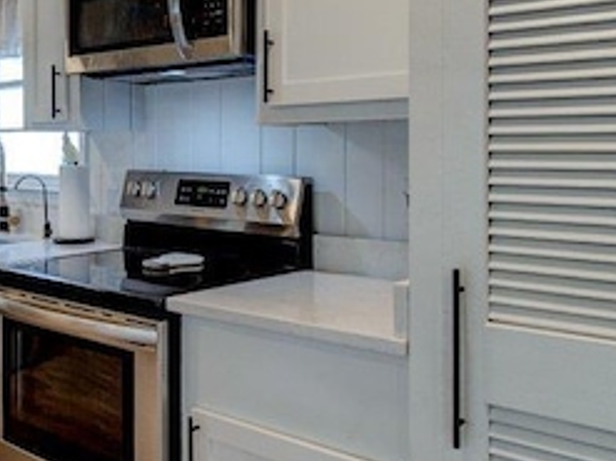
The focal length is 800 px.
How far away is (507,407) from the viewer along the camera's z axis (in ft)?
4.47

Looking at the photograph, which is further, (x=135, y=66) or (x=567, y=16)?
(x=135, y=66)

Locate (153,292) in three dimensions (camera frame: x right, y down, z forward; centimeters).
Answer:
(-38, 15, 192)

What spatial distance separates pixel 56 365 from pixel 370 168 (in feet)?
3.32

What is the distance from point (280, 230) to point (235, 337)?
58 centimetres

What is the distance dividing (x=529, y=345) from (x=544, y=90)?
15.2 inches

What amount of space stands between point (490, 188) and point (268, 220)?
1.08 m

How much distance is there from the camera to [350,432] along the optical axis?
5.41 feet

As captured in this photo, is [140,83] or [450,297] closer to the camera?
[450,297]

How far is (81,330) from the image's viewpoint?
201 cm

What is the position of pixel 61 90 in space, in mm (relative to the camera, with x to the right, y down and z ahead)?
(-838, -475, 2603)

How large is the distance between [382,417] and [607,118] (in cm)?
68

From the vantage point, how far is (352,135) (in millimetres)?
2275

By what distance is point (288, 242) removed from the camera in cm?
233

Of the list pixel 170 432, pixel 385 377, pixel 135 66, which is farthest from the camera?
pixel 135 66

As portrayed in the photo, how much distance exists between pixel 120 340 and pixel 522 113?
109cm

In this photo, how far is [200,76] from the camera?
2.48m

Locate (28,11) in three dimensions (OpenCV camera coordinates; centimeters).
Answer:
(-98, -77, 265)

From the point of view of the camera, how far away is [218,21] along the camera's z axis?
6.80 feet

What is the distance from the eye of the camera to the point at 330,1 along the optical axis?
1948 millimetres

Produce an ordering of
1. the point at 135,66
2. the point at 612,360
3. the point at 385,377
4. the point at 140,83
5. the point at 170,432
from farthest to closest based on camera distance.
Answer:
the point at 140,83 → the point at 135,66 → the point at 170,432 → the point at 385,377 → the point at 612,360

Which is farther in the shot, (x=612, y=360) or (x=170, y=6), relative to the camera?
(x=170, y=6)

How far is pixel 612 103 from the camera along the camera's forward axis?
4.11ft
